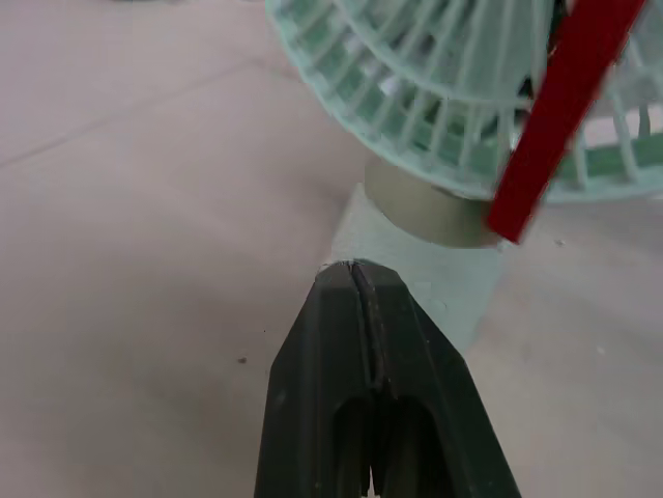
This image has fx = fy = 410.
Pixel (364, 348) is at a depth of 64 millimeters.
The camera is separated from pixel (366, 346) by 65 millimeters.
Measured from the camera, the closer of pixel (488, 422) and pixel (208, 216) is pixel (488, 422).
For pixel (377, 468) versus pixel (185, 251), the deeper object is pixel (185, 251).
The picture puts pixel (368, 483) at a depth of 63 millimeters.
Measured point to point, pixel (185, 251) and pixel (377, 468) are 156 millimeters apart.
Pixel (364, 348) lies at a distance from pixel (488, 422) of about 21 millimeters.
